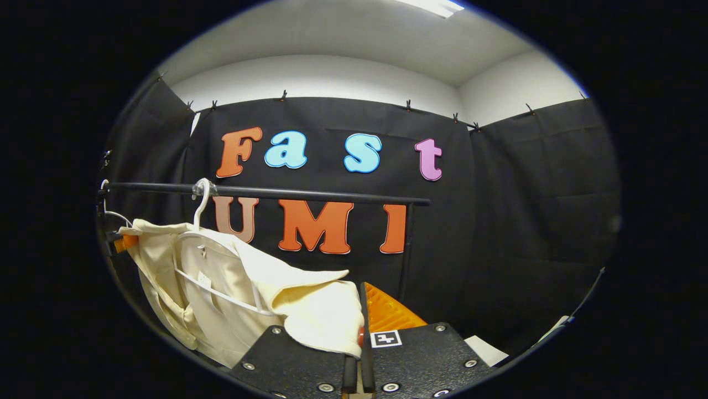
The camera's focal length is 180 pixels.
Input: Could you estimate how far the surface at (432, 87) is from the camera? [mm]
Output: 1151 mm.
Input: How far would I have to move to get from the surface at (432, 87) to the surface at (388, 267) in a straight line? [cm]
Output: 171.2 cm.
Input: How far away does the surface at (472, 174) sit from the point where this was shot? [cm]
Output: 103.7 cm.
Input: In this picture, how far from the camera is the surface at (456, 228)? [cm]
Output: 100.3 cm.
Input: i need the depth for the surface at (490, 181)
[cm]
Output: 92.9 cm.
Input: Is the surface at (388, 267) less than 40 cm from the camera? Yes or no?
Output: No.
